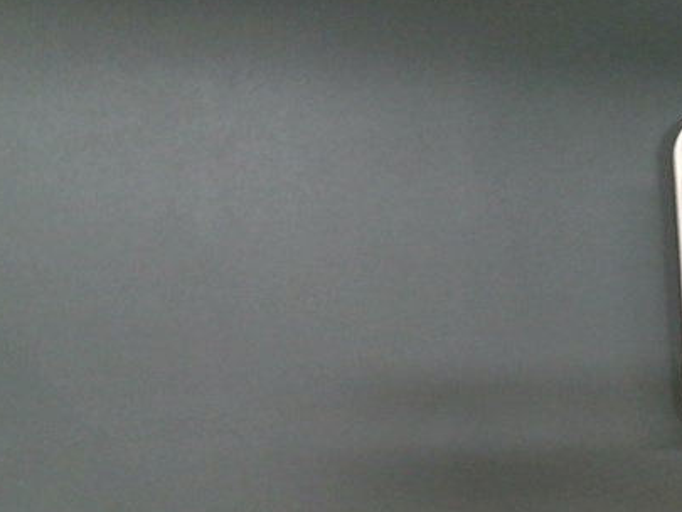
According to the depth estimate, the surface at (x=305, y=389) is 54 cm from the camera.
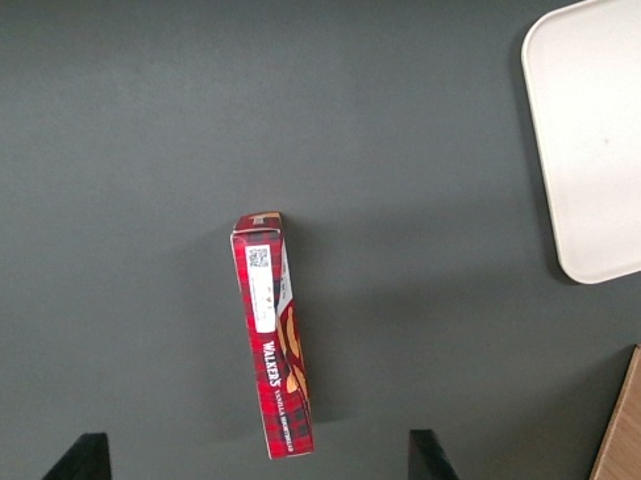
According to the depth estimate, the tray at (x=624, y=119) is 51 cm from the camera.
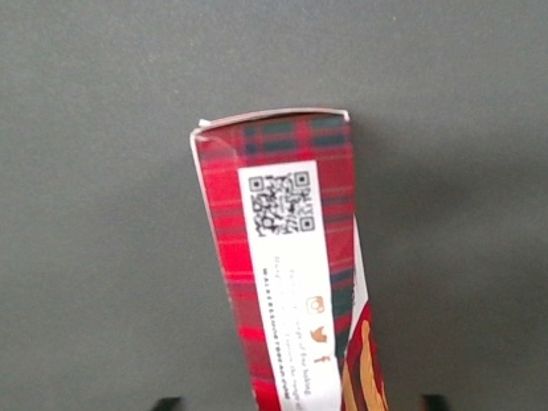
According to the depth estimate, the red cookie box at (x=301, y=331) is 13 cm from the camera.
